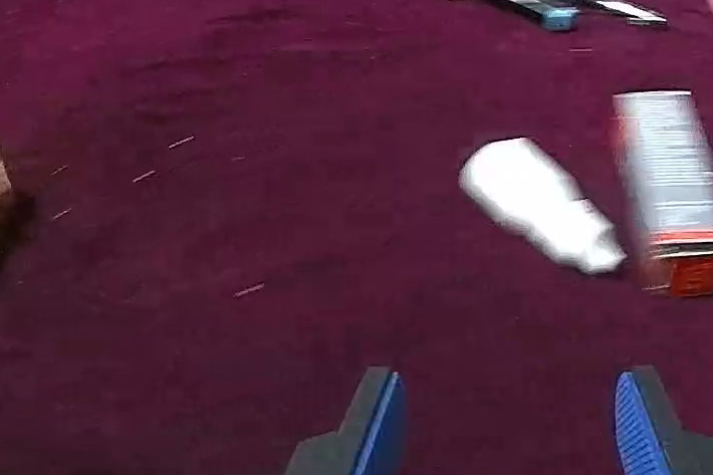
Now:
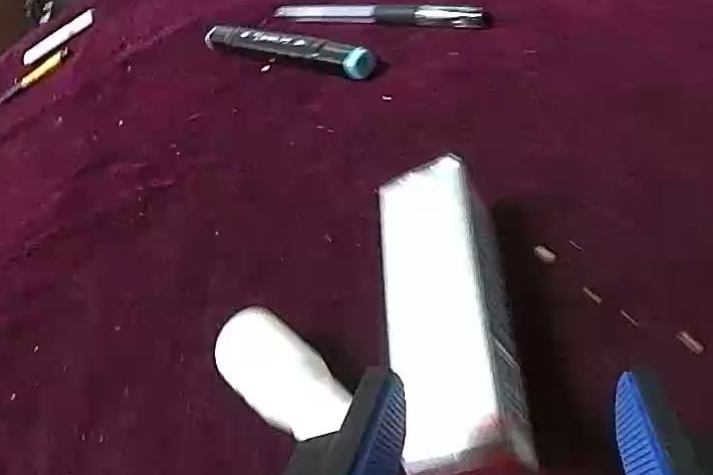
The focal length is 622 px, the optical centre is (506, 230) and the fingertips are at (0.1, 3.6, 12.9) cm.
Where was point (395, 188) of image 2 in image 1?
[642, 100]
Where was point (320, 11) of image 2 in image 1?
out of view
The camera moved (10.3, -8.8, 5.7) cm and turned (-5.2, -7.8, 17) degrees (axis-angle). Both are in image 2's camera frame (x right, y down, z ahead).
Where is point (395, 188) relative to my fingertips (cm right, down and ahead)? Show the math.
Match in image 1: (642, 100)
Lens distortion: small
Corrected for the turn = (642, 100) rotated by (5.2, 7.8, -17) degrees = (681, -15)
Disparity in x = 681 - 395 = 286 px
Pixels from centre = 681 - 506 = 175 px
Depth = (focal length × move right - pixels from centre × move ahead) / disparity = (622 × 10.3 - 175 × 5.7) / 286 = (6406.6 - 997.5) / 286 = 5409.1 / 286 = 18.9 cm
Right of the camera = (x - centre x) × depth / focal length = (395 - 506) × 18.9 / 622 = -3.4 cm
Down from the camera = (y - centre y) × depth / focal length = (188 - 230) × 18.9 / 622 = -1.3 cm
Offset = (right, down, depth) - fingertips = (-3.4, -1.3, 18.9) - (0.1, 3.6, 12.9) = (-3.5, -4.9, 6.0) cm
Between the fingers? no
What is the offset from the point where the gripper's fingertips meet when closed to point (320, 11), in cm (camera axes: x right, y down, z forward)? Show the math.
Match in image 1: out of view, so can't triangulate
Depth by eye ≈ 31.7 cm
Right of the camera ≈ -10.2 cm
Down from the camera ≈ -12.0 cm
Offset = (right, down, depth) - fingertips = (-10.2, -12.0, 31.7) - (0.1, 3.6, 12.9) = (-10.3, -15.6, 18.8) cm
Between the fingers? no
